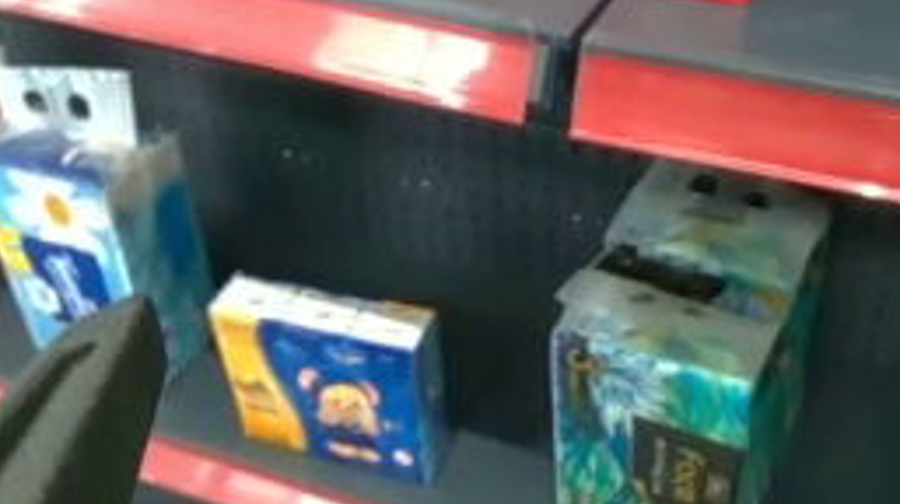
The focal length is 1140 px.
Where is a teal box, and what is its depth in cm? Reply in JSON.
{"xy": [85, 204], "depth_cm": 80.8}
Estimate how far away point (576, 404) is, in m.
0.738
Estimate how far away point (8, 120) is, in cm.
84.1
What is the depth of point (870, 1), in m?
0.565
